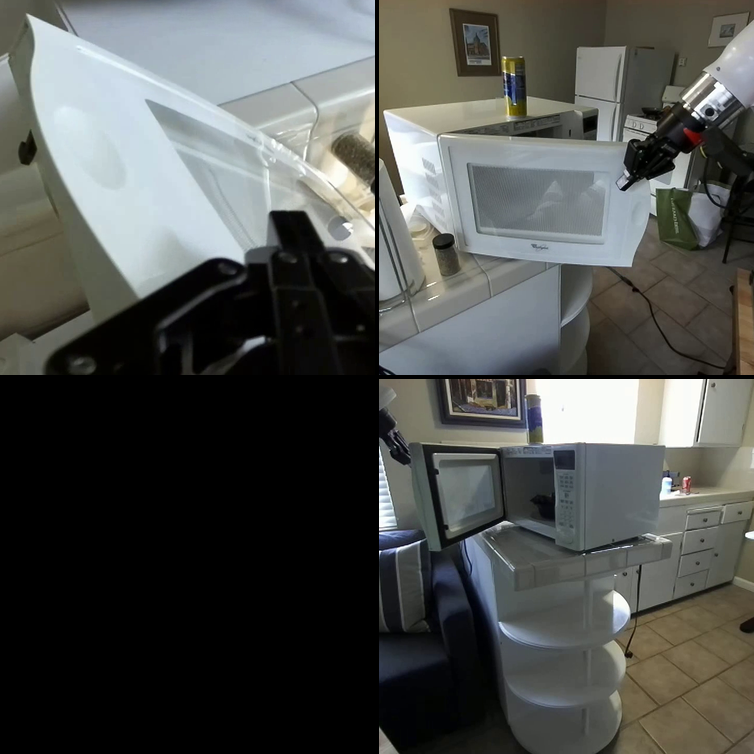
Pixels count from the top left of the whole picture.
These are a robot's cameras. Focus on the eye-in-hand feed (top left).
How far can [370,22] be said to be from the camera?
0.62 m

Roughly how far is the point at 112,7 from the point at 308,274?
0.67 meters

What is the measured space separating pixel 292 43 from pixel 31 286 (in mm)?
457

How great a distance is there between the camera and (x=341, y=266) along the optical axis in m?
0.12

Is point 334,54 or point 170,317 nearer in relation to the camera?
point 170,317

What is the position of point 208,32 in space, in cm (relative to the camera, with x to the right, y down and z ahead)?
(3.1, -22.3, 62.7)

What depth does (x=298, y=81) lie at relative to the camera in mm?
518

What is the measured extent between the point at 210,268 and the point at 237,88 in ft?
1.46

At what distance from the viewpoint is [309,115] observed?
1.604 feet

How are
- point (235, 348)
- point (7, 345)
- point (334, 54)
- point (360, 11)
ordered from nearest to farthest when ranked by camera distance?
point (235, 348) < point (7, 345) < point (334, 54) < point (360, 11)

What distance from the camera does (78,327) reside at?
1.727ft

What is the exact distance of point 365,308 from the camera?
9.5cm

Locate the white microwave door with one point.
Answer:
[181,174]

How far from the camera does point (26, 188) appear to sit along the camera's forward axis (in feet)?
1.38

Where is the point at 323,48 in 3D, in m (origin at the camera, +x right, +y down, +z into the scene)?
(0.186, -0.191, 0.586)

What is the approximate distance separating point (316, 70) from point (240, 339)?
496 millimetres

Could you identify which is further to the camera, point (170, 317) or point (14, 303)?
point (14, 303)

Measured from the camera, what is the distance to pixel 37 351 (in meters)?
0.52
